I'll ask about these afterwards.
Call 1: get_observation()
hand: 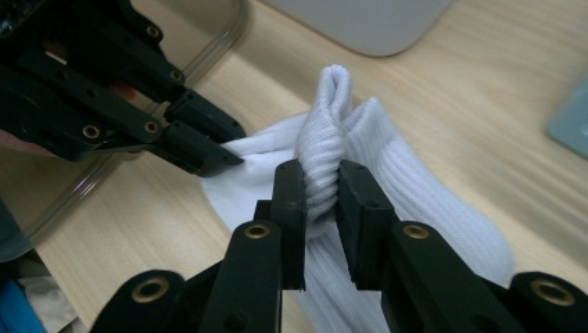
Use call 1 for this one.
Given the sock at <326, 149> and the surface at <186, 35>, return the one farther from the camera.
The surface at <186, 35>.
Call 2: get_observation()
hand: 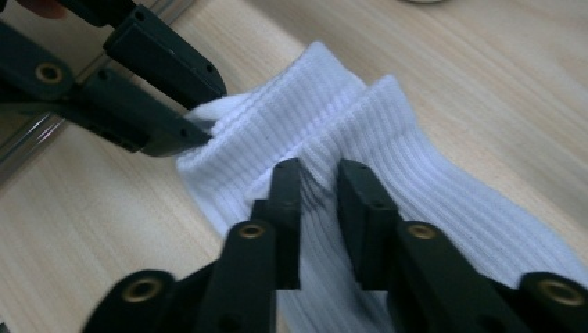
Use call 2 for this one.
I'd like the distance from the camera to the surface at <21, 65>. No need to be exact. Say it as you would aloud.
Seven centimetres.
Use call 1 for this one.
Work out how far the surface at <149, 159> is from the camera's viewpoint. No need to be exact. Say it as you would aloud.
Nineteen centimetres.
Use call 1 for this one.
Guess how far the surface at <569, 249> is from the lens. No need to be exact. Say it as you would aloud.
Fourteen centimetres.
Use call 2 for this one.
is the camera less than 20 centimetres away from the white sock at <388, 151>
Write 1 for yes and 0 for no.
1
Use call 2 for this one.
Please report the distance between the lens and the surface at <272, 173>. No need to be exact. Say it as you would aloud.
Nine centimetres.
